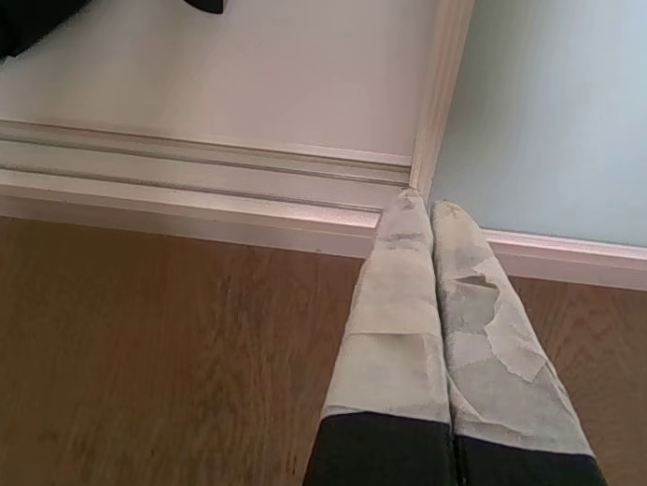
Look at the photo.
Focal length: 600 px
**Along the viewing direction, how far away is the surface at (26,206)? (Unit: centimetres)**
77.4 centimetres

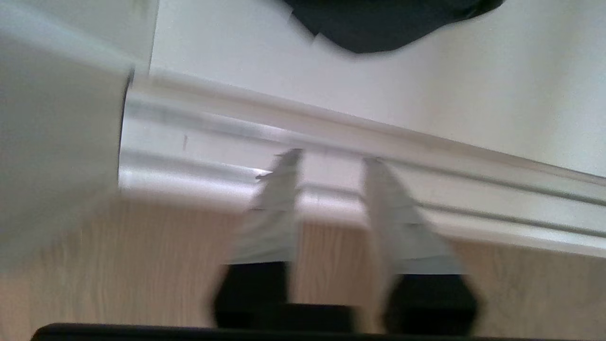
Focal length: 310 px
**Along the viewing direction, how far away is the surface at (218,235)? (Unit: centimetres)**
35.6 centimetres

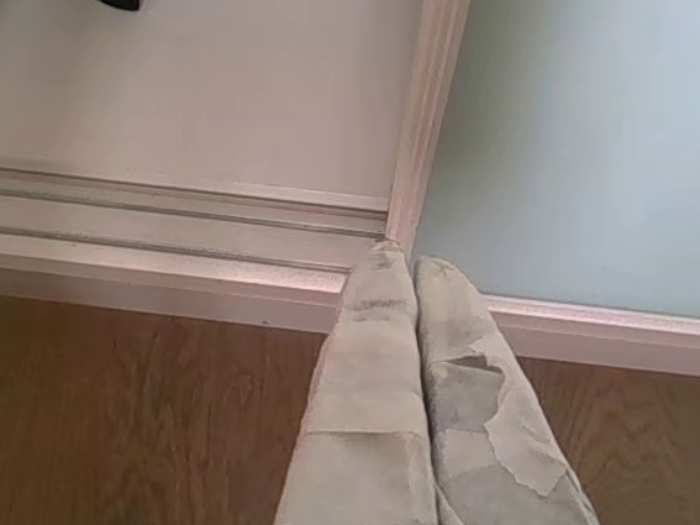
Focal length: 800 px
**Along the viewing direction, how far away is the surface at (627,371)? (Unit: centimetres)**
78.4 centimetres

